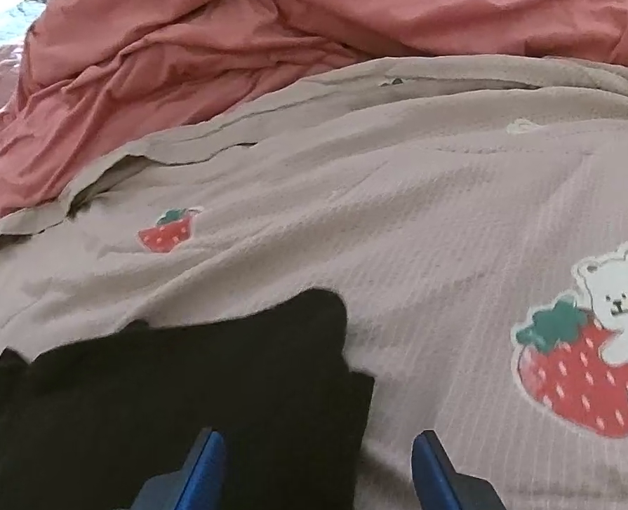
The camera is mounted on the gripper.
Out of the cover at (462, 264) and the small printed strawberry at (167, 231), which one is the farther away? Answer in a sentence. As for the cover at (462, 264) and the small printed strawberry at (167, 231), the farther away is the small printed strawberry.
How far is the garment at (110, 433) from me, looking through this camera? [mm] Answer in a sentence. The range from the camera to the garment at (110, 433) is 178 mm.
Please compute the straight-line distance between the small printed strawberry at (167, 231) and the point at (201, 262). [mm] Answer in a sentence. As the crow flies, the small printed strawberry at (167, 231) to the point at (201, 262) is 55 mm.
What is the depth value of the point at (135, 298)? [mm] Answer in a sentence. Along the camera's viewing axis, the point at (135, 298) is 270 mm out.
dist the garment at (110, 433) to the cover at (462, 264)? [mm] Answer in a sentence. Taking depth into account, the garment at (110, 433) and the cover at (462, 264) are 192 mm apart.
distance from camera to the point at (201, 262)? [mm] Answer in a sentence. The distance between the lens and the point at (201, 262) is 271 mm.
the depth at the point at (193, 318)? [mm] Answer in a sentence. Looking through the camera, the point at (193, 318) is about 238 mm away.
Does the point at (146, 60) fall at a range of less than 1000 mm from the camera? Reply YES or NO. YES
